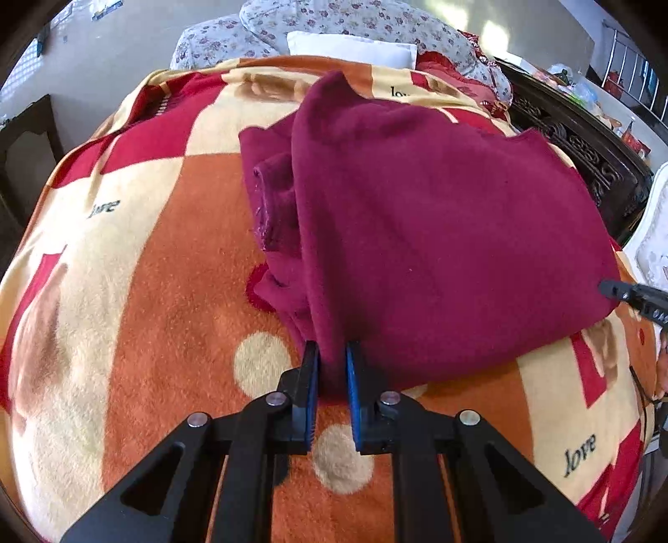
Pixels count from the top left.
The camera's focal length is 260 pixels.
Determine whether the spot at pixel (390, 272) is positioned at a distance of less than 6 cm from the camera.
No.
Point to a maroon fleece garment, then give the depth in centimeters. Answer "null" if you can't see it.
(417, 234), 14.9 cm
In this picture, how far from the camera is the spot at pixel (445, 94)? Answer in a sentence.
Along the camera's viewing axis, the spot at pixel (445, 94) is 38.3 cm out.
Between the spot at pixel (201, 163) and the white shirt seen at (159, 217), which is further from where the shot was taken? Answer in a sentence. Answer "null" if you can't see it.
null
